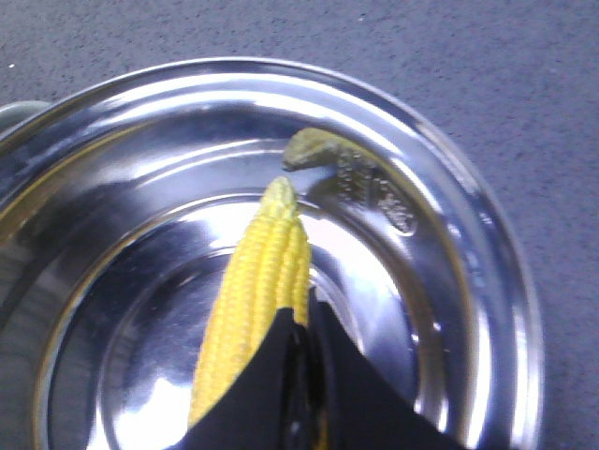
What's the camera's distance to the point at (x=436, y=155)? About 17.2cm.
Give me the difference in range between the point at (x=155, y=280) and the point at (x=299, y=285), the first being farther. My estimate is 7.9cm.
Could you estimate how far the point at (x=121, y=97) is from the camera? 20.5cm, roughly.
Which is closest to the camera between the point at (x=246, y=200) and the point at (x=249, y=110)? The point at (x=249, y=110) is nearer.
